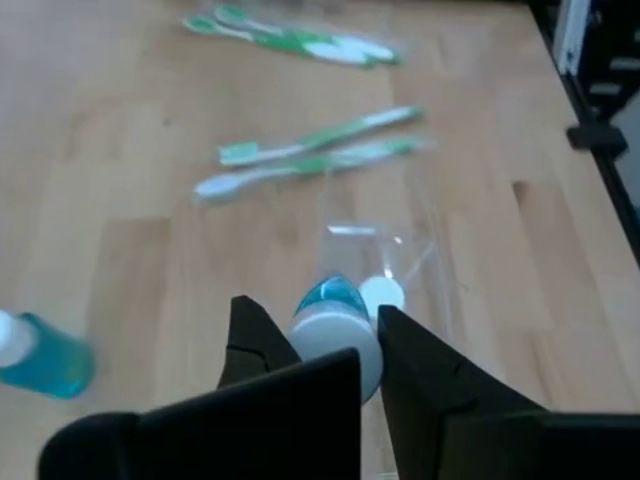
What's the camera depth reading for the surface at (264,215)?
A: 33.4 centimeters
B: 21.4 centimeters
A
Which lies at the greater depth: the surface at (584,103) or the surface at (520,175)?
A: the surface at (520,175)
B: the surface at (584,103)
B
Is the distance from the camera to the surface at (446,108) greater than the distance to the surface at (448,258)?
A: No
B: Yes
B
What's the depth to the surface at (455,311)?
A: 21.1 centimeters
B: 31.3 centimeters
B
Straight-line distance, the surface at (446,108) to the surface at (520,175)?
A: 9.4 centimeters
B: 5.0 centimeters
A
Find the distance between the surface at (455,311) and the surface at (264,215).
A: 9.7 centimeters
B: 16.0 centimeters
B
